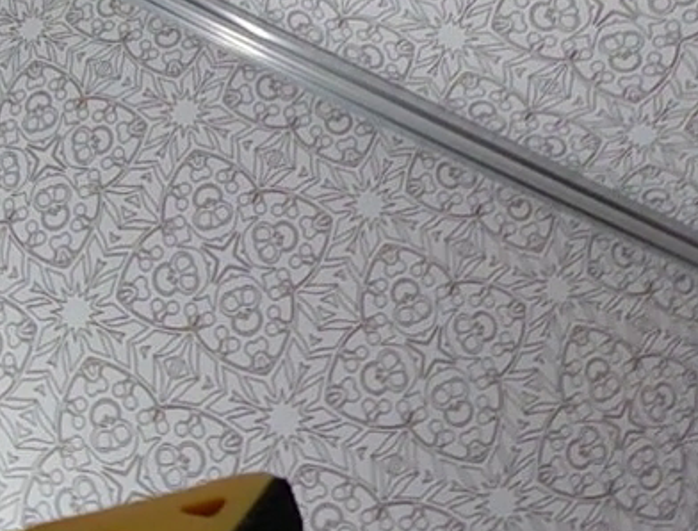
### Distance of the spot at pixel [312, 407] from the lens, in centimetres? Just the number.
65.0

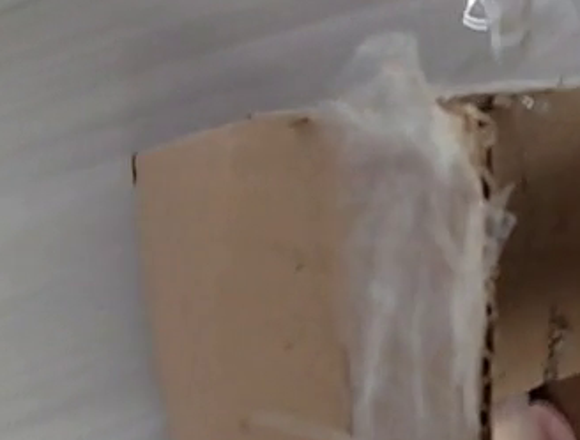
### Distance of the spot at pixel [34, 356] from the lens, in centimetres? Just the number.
35.9

